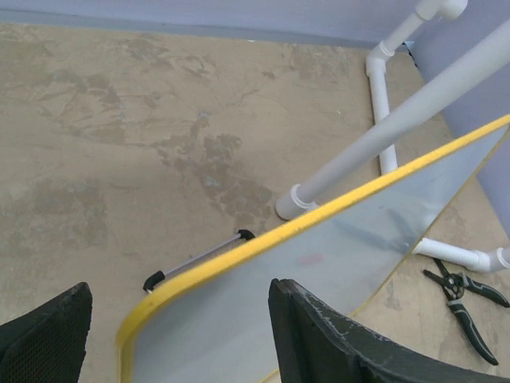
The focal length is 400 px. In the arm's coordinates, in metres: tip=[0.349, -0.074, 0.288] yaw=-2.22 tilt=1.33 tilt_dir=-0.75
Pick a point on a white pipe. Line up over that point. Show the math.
White pipe: pixel (475, 60)
Going straight down, the gripper lands at: (187, 286)
Gap right in the picture ~ 0.218 m
Gap up in the picture ~ 0.196 m
Picture right, in the arm's axes = (cos(yaw), sin(yaw)) = (cos(-2.22), sin(-2.22)) = (-0.605, -0.797)
Picture up, in the arm's axes = (-sin(yaw), cos(yaw)) = (0.797, -0.605)
Move = gap right * picture right + gap up * picture up = 0.218 * (-0.605, -0.797) + 0.196 * (0.797, -0.605) = (0.024, -0.292) m
Target = tip + move = (0.349, -0.074) + (0.024, -0.292) = (0.373, -0.366) m
Length of the move = sqrt(0.024**2 + (-0.292)**2) = 0.293 m
Already lined up (within 0.02 m)? 0.293 >= 0.02, so no
